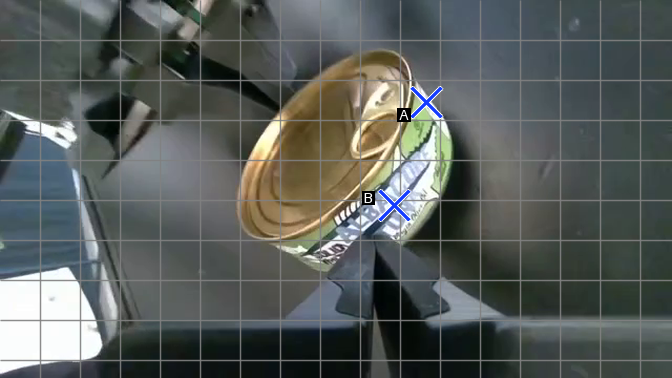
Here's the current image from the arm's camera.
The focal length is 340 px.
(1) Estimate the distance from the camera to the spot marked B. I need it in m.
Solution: 0.114 meters
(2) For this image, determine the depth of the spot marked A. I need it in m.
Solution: 0.121 meters
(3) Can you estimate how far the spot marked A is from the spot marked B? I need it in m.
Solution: 0.039 meters
